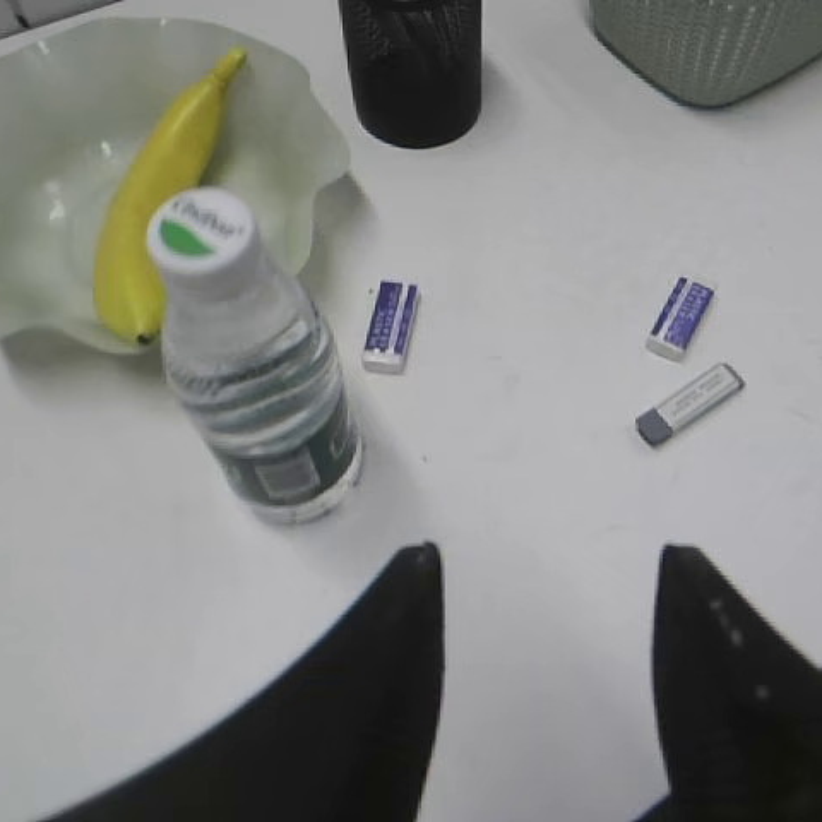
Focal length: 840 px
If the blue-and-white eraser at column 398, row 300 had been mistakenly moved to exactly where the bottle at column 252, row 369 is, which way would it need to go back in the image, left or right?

Right.

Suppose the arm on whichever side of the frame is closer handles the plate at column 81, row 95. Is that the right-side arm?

No.

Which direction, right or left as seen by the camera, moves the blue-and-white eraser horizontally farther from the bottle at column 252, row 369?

Right.

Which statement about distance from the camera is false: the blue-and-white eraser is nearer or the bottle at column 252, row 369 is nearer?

The blue-and-white eraser is nearer.

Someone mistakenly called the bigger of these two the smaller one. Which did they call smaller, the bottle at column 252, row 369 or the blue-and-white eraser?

The bottle.

